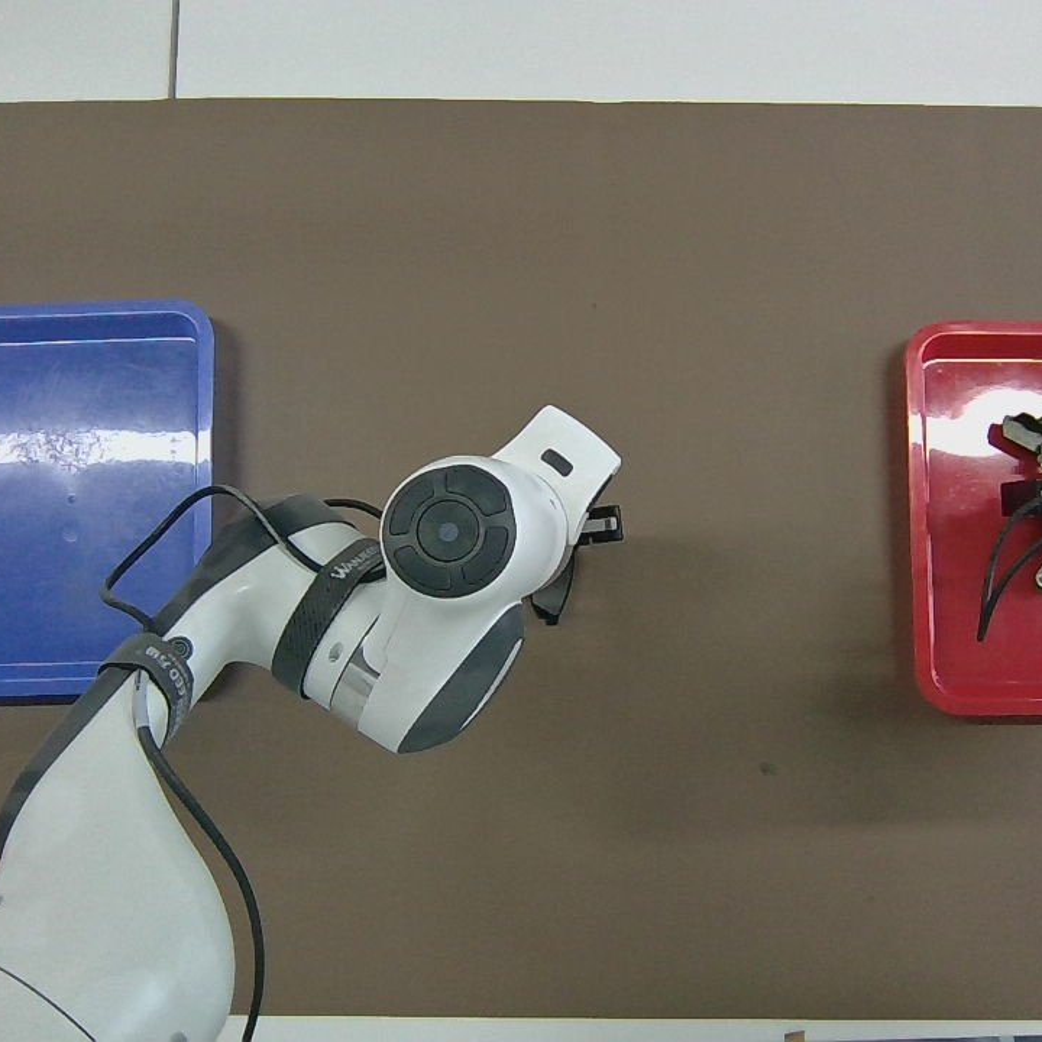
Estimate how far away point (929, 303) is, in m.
0.881
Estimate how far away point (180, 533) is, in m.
0.850
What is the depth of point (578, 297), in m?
0.885
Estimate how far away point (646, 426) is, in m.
0.870
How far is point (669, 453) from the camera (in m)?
0.869
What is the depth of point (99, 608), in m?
0.845
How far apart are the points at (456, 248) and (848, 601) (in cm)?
46.5
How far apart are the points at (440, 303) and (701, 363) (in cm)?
23.8
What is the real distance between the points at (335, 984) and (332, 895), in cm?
7.3
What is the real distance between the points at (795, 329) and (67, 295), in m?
0.646
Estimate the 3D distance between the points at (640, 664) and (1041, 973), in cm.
41.2
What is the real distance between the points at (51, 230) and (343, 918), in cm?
65.4
